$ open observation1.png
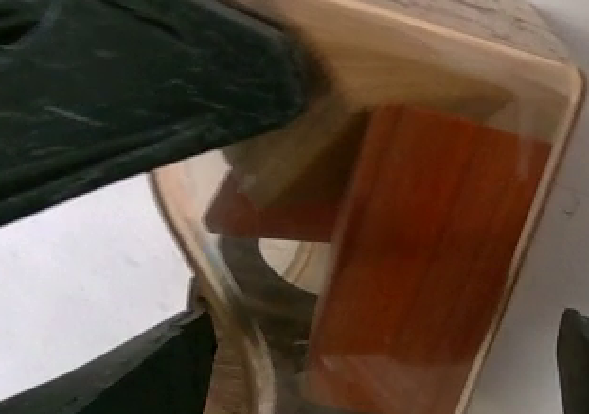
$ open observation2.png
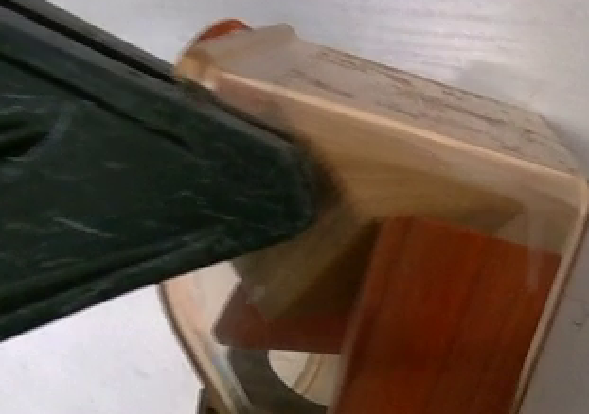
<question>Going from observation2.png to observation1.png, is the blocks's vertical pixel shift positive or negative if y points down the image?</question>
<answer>Negative.</answer>
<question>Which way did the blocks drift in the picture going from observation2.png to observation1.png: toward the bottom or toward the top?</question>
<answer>Toward the top.</answer>
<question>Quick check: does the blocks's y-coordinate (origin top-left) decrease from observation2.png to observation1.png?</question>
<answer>Yes.</answer>
